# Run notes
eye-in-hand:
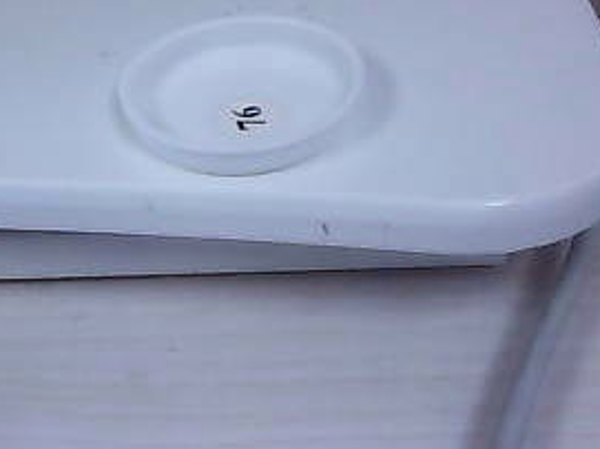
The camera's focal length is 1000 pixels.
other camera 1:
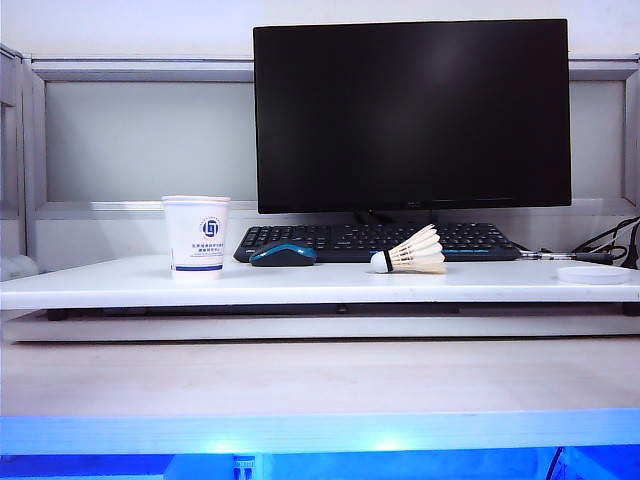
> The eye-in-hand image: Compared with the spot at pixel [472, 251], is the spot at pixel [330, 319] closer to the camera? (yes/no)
No
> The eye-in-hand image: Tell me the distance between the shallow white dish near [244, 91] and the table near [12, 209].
0.075 meters
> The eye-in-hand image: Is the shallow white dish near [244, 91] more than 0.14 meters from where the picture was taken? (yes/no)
Yes
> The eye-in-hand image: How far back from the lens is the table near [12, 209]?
0.264 meters
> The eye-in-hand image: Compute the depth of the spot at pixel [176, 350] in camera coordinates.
0.292 meters
